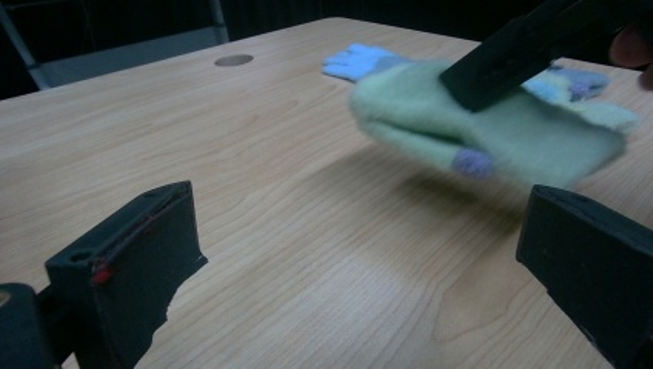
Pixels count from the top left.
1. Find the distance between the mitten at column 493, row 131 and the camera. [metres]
The mitten at column 493, row 131 sits about 0.143 metres away.
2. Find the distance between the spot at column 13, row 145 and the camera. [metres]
The spot at column 13, row 145 sits about 0.279 metres away.
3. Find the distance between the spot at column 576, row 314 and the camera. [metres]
The spot at column 576, row 314 sits about 0.071 metres away.
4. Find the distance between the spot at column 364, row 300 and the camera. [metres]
The spot at column 364, row 300 sits about 0.144 metres away.
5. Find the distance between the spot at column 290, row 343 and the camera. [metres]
The spot at column 290, row 343 sits about 0.131 metres away.
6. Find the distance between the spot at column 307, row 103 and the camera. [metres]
The spot at column 307, row 103 sits about 0.310 metres away.
